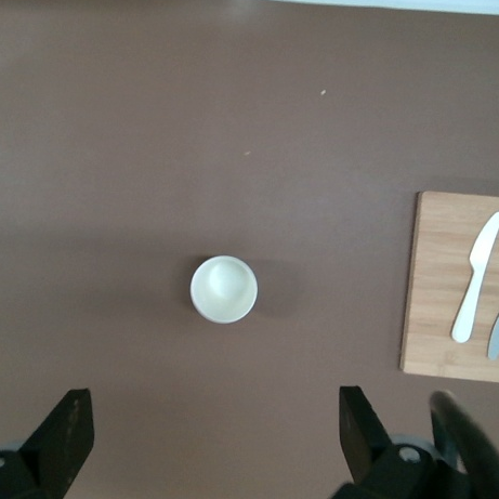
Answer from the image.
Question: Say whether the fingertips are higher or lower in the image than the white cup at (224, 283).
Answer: Lower.

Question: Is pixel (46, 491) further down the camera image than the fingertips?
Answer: Yes.

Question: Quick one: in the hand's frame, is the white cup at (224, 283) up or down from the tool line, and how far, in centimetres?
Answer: 3.5 cm down.

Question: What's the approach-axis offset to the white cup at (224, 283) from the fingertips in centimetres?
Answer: 35.9 cm.

